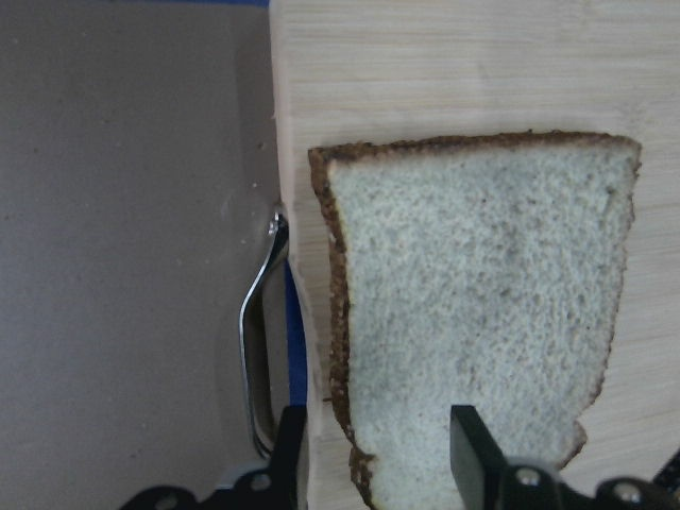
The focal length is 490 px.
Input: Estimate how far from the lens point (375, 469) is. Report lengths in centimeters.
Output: About 16.3 cm
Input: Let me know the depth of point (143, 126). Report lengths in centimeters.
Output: About 14.6 cm
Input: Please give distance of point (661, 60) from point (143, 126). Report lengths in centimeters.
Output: About 17.2 cm
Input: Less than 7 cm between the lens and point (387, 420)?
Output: No
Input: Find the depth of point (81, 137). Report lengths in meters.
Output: About 0.143 m
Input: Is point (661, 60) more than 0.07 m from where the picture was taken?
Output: Yes
